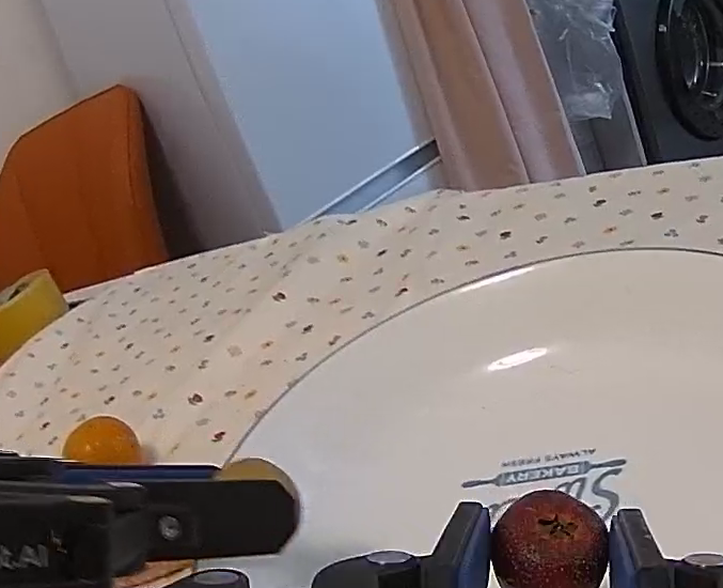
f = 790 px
depth of the tape roll located at (22, 312)
[mm] Answer in JSON.

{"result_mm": 627}

How far is the small dark red fruit located at (551, 553) from where the picture was taken, in mm? Answer in JSON.

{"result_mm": 121}

Which of the spot at pixel (87, 279) and the spot at pixel (66, 408) is at the greater distance from the camera? Answer in JSON.

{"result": "spot at pixel (87, 279)"}

What's the z-distance of the spot at pixel (36, 402) from the camera, in mm? Answer in JSON.

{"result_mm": 523}

Please report the distance between the lens and the spot at pixel (702, 542). [mm] Answer in JSON.

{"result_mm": 191}

Report the depth value at the spot at pixel (291, 156). [mm] Answer in JSON.

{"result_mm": 1131}

Along the viewing direction, how far away is the spot at pixel (144, 238), in mm? Answer in JSON.

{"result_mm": 1153}

The spot at pixel (101, 233) — depth, in mm? Answer in JSON.

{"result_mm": 1232}

